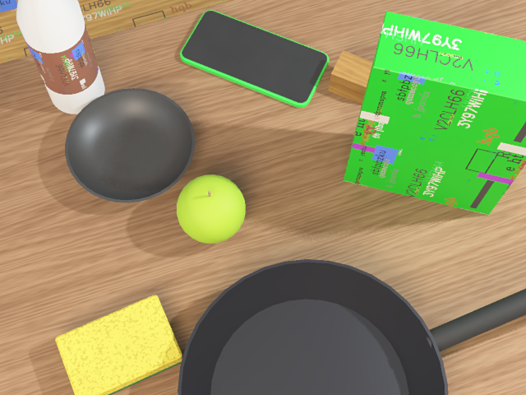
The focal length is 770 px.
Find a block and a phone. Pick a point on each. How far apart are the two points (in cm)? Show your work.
Block: at (350, 76), depth ≈ 83.0 cm
Phone: at (255, 58), depth ≈ 86.8 cm
Gap in the image plane ≈ 10.6 cm
Depth gap = 86.8 − 83.0 = 3.8 cm
Straight-line distance = √(gap in the image plane² + depth gap²) = √(10.6² + 3.8²) = 11.3 cm
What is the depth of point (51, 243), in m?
0.782
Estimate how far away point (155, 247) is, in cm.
78.2
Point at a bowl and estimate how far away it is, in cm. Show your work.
Pixel: (130, 145)
Edges: (65, 145), (194, 145)
Size in pixels = 194 − 65 = 129 px
Physical size ≈ 13.4 cm
Distance from the camera = focal length × physical size ÷ size in pixels = 770 × 13.4 ÷ 129 = 80.0 cm
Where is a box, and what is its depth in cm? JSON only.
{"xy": [442, 114], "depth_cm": 65.8}
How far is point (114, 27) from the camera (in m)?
1.763
